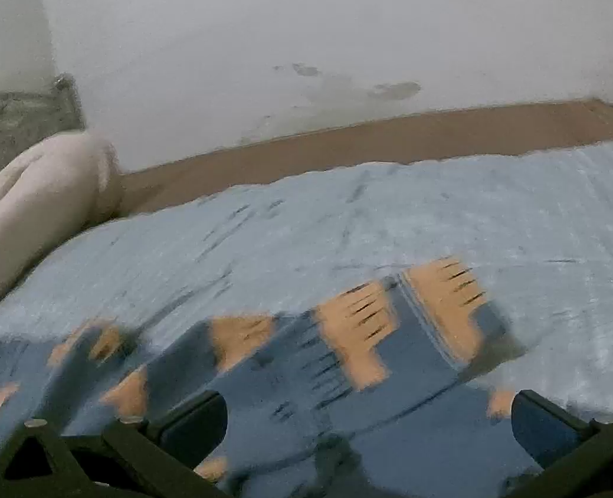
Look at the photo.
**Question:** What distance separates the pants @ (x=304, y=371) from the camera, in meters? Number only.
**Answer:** 0.244

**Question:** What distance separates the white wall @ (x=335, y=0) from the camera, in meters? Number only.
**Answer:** 1.265

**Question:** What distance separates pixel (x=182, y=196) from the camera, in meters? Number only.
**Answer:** 1.138

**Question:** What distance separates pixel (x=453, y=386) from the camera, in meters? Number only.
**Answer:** 0.207

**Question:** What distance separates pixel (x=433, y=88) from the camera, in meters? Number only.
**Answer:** 1.284

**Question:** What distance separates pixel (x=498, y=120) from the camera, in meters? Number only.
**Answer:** 1.016

